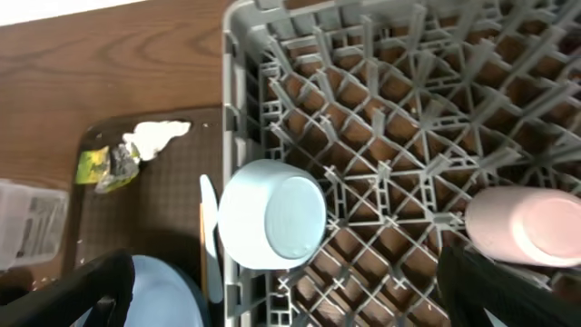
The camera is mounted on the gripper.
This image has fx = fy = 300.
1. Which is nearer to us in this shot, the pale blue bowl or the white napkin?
The pale blue bowl
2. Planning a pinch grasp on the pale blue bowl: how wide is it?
11.0cm
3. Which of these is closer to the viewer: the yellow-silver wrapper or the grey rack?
The grey rack
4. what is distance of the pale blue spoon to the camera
40.2cm
